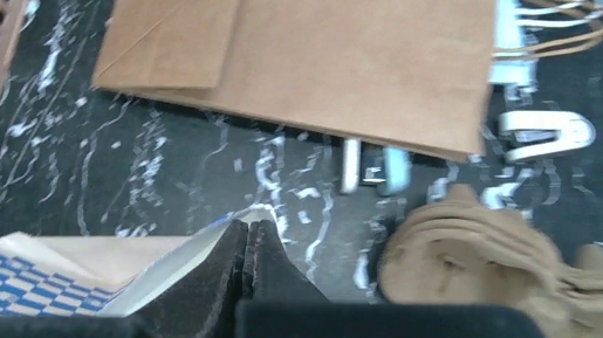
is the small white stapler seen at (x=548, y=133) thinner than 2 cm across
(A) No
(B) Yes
(A) No
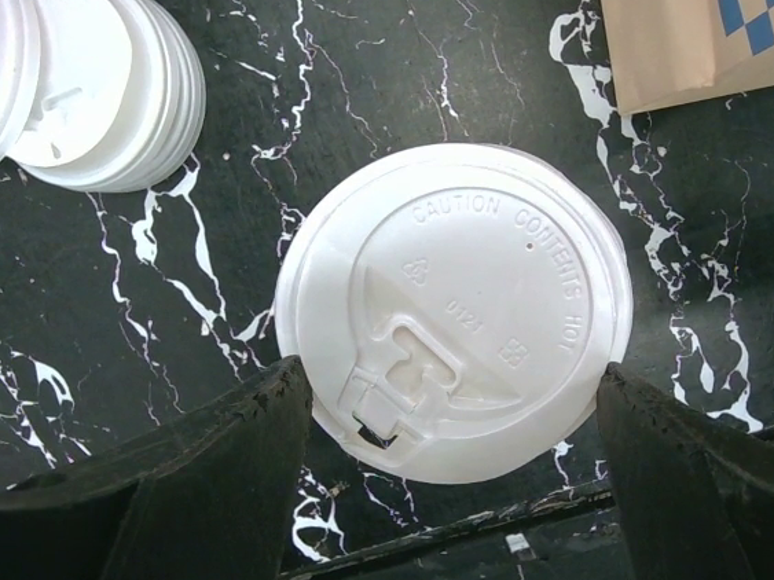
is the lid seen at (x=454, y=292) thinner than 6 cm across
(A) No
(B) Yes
(A) No
